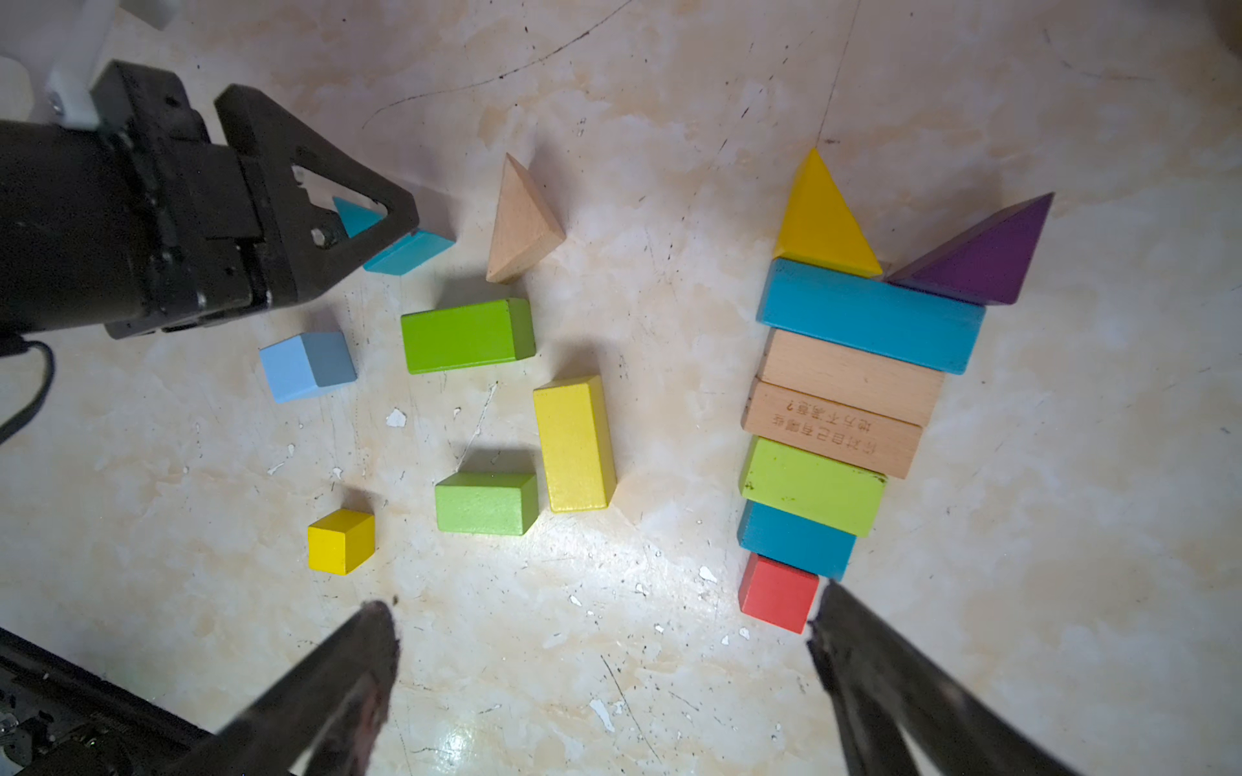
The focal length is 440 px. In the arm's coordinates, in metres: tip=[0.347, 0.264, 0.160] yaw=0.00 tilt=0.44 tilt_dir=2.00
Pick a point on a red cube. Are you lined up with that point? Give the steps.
Red cube: pixel (778, 588)
Where the gripper would land: (660, 458)
Gap right in the image ≈ 0.061 m
Gap up in the image ≈ -0.055 m
Image right, in the arm's axes = (cos(yaw), sin(yaw)) = (cos(0.00), sin(0.00)) = (1.000, 0.000)
Image up, in the arm's axes = (-sin(yaw), cos(yaw)) = (0.000, 1.000)
Move = gap right · image right + gap up · image up = 0.061 · (1.000, 0.000) + (-0.055) · (0.000, 1.000) = (0.061, -0.055) m
New position = tip + move = (0.347, 0.264) + (0.061, -0.055) = (0.408, 0.209) m
Length of the move = √(0.061² + (-0.055)²) = 0.082 m
Lined up (within 0.02 m)? 0.082 ≥ 0.02, so no
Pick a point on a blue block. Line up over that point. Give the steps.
Blue block: pixel (873, 316)
Where the gripper would land: (660, 458)
Gap right in the image ≈ 0.096 m
Gap up in the image ≈ 0.070 m
Image right, in the arm's axes = (cos(yaw), sin(yaw)) = (cos(0.00), sin(0.00)) = (1.000, 0.000)
Image up, in the arm's axes = (-sin(yaw), cos(yaw)) = (0.000, 1.000)
Move = gap right · image right + gap up · image up = 0.096 · (1.000, 0.000) + 0.070 · (0.000, 1.000) = (0.096, 0.070) m
New position = tip + move = (0.347, 0.264) + (0.096, 0.070) = (0.443, 0.334) m
Length of the move = √(0.096² + 0.070²) = 0.119 m
Lined up before the move (within 0.02 m)? 0.119 ≥ 0.02, so no
